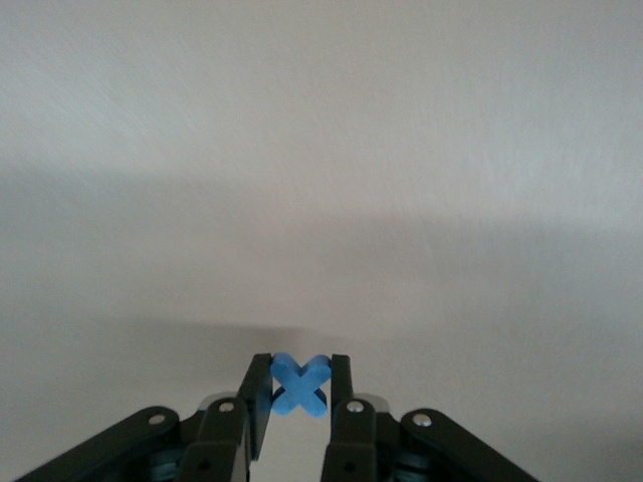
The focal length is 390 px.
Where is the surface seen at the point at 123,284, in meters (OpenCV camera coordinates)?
(-0.098, 0.019, 0.189)

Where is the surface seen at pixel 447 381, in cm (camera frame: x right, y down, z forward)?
(6.4, 7.0, 20.1)

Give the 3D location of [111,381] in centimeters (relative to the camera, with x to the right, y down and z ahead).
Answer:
(-10.9, 6.9, 19.7)

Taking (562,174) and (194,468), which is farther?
(562,174)

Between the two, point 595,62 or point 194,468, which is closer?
point 194,468

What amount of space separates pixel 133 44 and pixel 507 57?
16.8cm

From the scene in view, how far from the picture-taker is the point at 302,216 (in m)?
0.186

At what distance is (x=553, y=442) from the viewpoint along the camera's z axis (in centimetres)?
20.8

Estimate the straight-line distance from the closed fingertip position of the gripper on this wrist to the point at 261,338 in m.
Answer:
0.041

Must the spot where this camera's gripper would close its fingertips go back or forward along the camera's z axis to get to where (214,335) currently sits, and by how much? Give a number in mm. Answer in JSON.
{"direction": "forward", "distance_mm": 30}

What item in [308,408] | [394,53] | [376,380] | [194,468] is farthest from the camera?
[376,380]

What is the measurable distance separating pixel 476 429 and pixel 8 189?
0.261 metres

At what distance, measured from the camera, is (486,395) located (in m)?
0.203

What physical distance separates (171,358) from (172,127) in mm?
114

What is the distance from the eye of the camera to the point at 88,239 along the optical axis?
185 millimetres

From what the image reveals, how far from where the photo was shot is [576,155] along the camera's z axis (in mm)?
183

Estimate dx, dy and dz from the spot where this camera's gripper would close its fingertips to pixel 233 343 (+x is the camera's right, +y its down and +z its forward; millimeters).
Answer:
(-35, -13, 31)

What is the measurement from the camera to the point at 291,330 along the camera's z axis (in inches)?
7.67

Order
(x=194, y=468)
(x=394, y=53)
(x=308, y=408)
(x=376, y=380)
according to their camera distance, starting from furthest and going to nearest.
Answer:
(x=376, y=380), (x=394, y=53), (x=308, y=408), (x=194, y=468)

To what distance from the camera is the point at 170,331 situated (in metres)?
0.194

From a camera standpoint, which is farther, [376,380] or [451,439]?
[376,380]

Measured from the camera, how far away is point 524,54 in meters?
0.175

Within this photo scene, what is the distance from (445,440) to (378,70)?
0.150m

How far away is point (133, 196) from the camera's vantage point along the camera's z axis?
0.182 meters

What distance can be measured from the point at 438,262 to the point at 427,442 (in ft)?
0.339

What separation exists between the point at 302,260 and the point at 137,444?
10.7 cm

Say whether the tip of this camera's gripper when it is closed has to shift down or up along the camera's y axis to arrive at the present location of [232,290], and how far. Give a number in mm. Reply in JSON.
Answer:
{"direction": "up", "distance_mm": 40}
